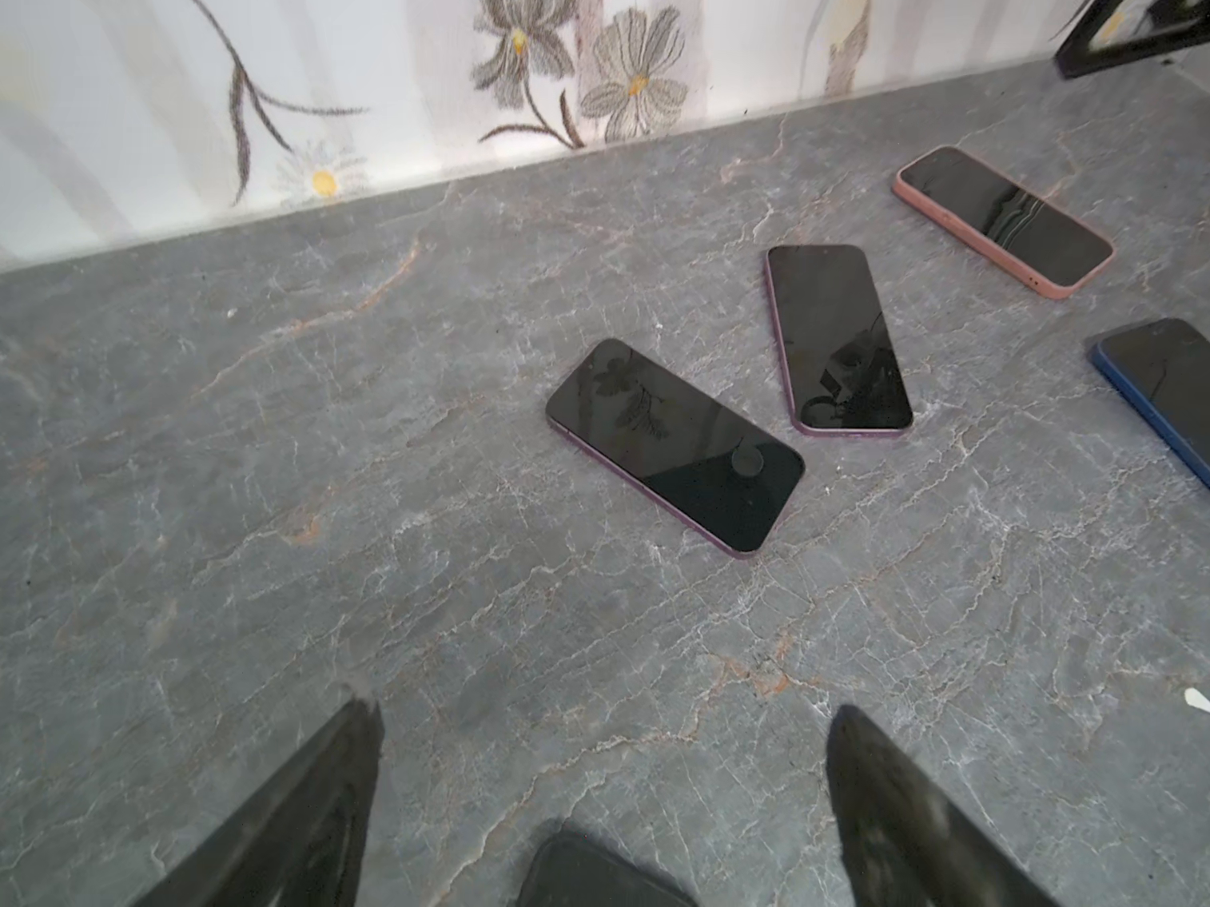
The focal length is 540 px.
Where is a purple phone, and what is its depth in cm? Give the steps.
Position in the image: (685, 449)
Edge pixels: (571, 374), (780, 513)
Size in the image = sqrt((780 - 571)^2 + (513 - 374)^2) = 251 px
Real size ≈ 14.3 cm
Depth = focal length * real size / size in the image = 540 * 14.3 / 251 = 30.8 cm
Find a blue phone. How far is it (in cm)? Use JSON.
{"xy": [1202, 392], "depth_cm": 32.2}
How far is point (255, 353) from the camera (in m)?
0.36
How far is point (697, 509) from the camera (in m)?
0.29
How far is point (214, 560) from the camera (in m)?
0.29
